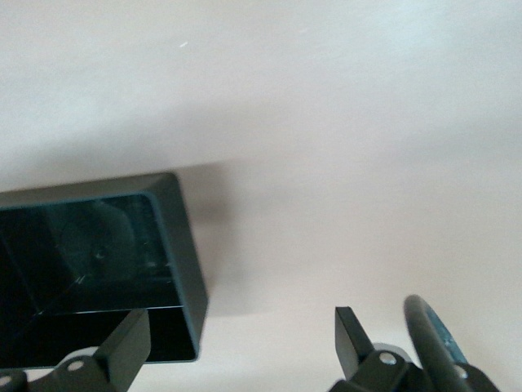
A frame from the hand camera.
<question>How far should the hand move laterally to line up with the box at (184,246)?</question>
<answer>8.7 centimeters to the left</answer>
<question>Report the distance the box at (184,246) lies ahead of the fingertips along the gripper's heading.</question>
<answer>23.3 centimeters</answer>
